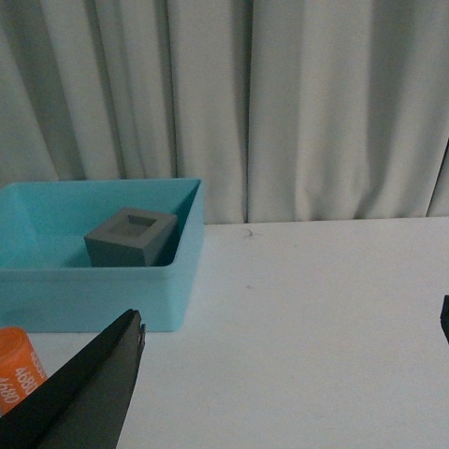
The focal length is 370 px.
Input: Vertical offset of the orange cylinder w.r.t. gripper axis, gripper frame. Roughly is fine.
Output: down 199 millimetres
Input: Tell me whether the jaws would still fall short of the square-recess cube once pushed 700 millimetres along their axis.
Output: no
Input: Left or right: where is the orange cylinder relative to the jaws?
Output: left
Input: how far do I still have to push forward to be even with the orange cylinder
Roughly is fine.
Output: 141 millimetres
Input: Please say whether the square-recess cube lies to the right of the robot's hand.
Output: no
